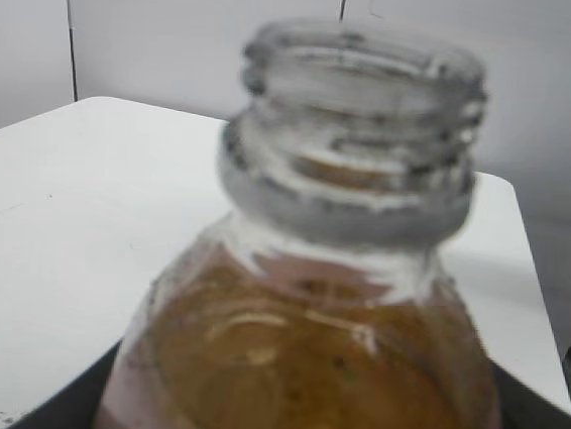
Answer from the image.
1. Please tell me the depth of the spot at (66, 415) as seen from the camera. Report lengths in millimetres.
77
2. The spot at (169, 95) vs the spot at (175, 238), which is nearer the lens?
spot at (175, 238)
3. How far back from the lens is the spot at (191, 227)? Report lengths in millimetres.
429
